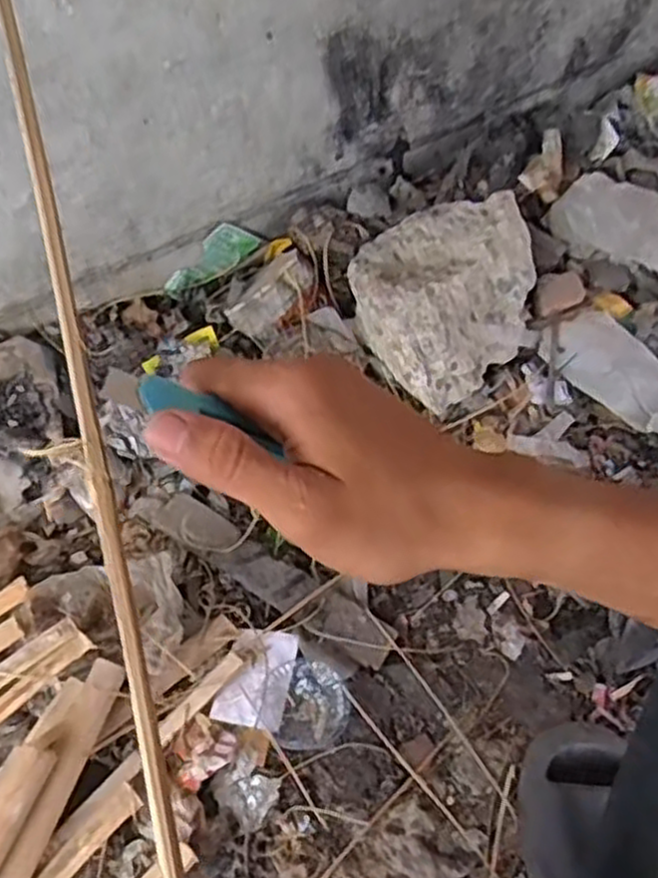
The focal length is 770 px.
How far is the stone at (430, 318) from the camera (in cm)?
91.4
